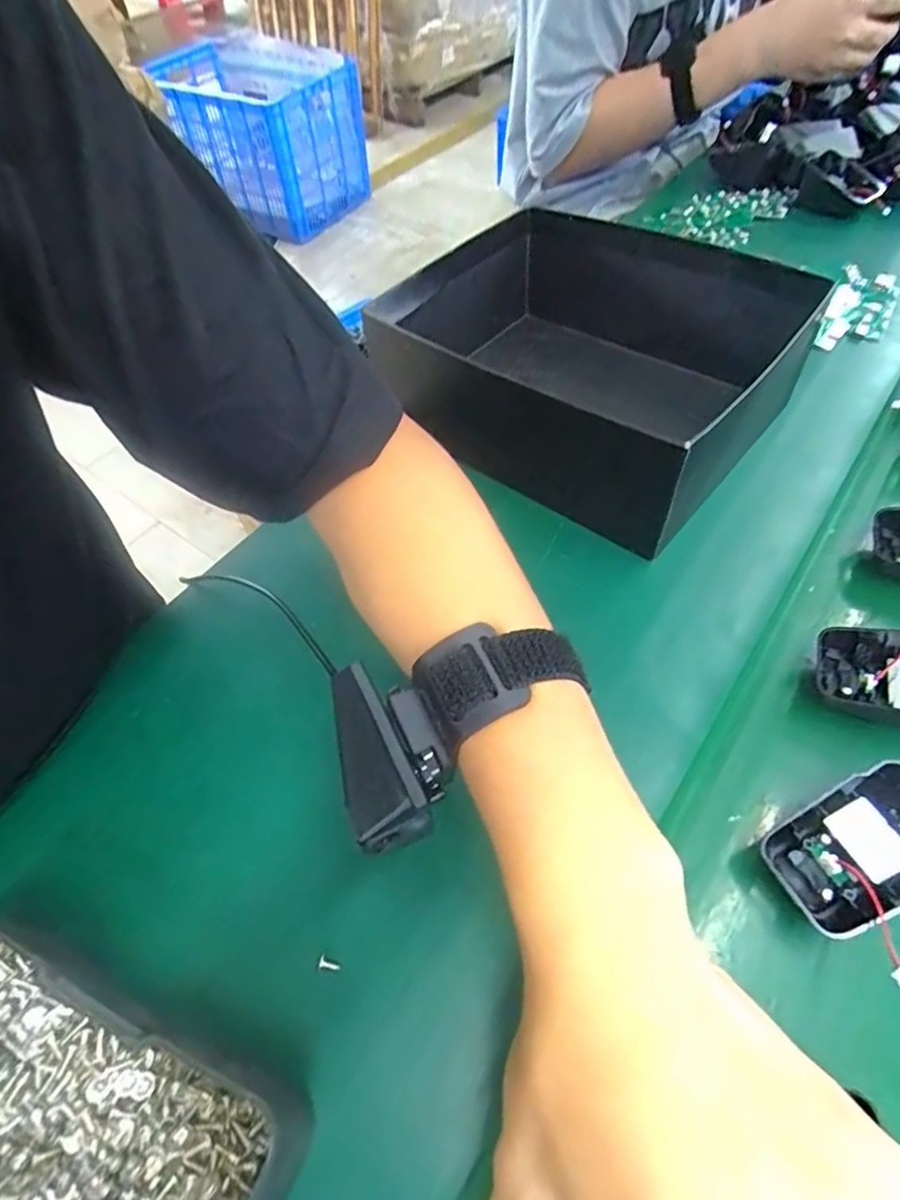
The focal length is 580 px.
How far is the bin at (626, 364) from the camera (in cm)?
40.7
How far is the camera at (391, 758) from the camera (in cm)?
22.3
